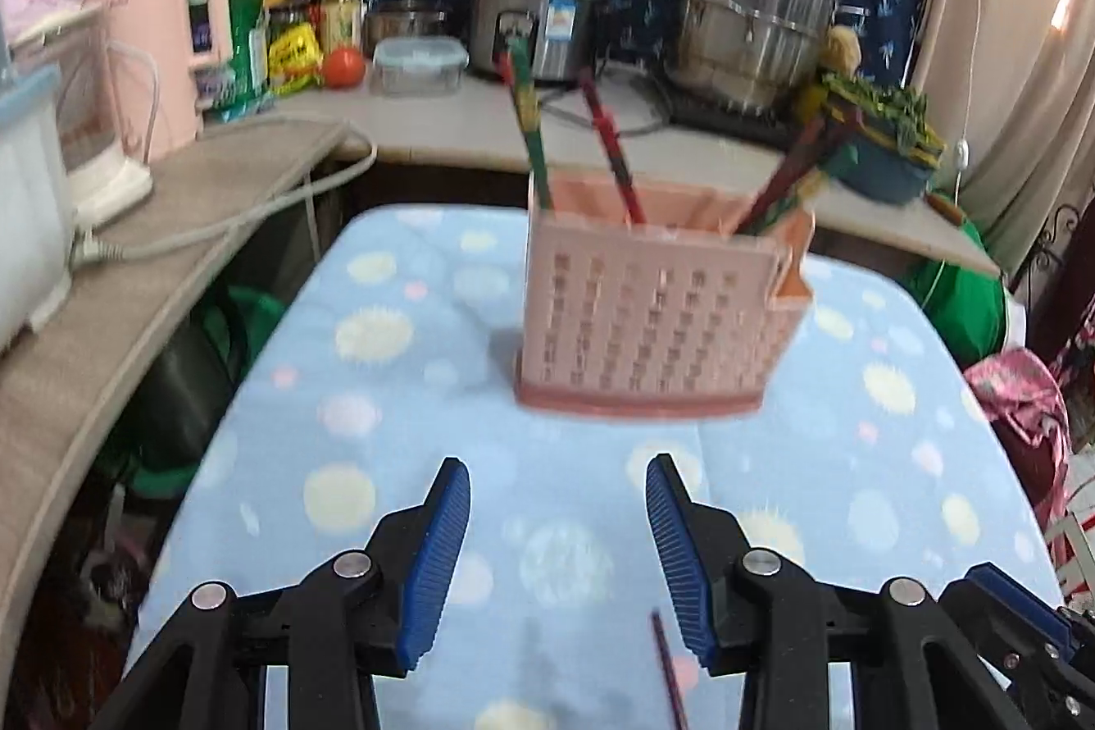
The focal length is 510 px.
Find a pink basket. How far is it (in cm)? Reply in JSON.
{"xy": [674, 316], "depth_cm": 28.5}
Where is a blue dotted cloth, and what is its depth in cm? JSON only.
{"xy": [870, 467], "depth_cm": 32.2}
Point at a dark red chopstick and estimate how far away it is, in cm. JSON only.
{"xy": [661, 641], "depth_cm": 22.7}
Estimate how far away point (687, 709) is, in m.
0.20
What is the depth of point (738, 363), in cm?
31.8
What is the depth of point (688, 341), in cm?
29.9
